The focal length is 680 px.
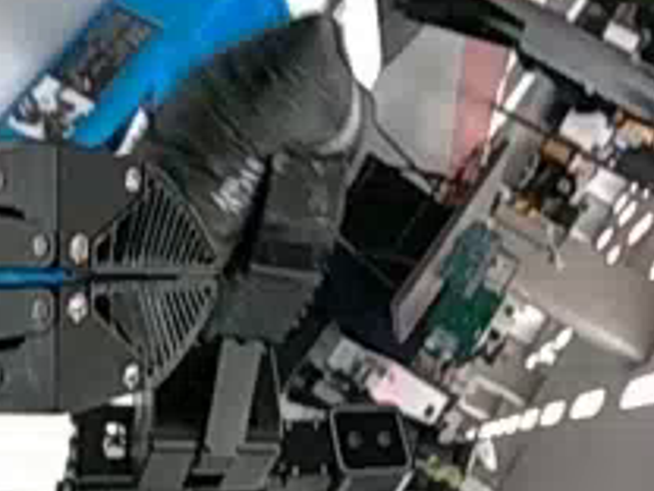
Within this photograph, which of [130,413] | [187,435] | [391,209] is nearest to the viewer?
[187,435]

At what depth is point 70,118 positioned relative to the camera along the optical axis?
1.257ft

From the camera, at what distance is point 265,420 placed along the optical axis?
11.88 inches

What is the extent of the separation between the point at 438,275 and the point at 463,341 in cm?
115.4

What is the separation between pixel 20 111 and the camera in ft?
1.317

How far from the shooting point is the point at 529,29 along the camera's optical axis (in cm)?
184.5

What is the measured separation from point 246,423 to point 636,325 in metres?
7.020

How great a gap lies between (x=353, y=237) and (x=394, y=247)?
0.184 m

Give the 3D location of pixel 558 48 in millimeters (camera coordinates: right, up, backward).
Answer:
(635, 542, -1822)

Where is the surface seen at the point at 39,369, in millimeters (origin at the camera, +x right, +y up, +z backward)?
(-59, -26, -150)

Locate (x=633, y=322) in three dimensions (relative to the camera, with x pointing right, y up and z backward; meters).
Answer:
(3.118, -0.782, -6.539)

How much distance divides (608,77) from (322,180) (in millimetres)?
1767

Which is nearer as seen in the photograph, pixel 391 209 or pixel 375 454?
pixel 375 454

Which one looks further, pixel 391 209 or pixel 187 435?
pixel 391 209

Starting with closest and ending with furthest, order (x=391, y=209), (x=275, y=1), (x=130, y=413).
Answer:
1. (x=130, y=413)
2. (x=275, y=1)
3. (x=391, y=209)

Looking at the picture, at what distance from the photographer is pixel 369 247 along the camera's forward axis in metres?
2.864

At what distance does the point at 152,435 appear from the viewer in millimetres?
286

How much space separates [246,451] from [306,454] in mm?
80

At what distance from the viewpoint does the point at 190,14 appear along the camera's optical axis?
0.386 meters

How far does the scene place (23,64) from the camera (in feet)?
1.319

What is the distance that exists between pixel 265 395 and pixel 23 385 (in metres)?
0.163

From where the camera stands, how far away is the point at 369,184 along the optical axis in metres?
2.982
